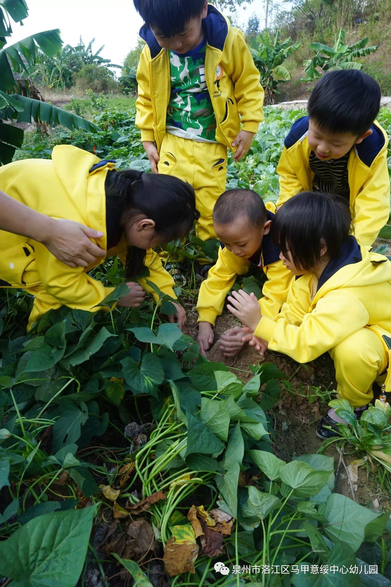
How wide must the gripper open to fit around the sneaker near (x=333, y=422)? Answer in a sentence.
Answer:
I'd say 6 centimeters.
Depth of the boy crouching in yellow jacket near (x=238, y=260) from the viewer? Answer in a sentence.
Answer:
The depth is 147 centimeters.
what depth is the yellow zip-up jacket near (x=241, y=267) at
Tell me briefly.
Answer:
149 centimeters or so.
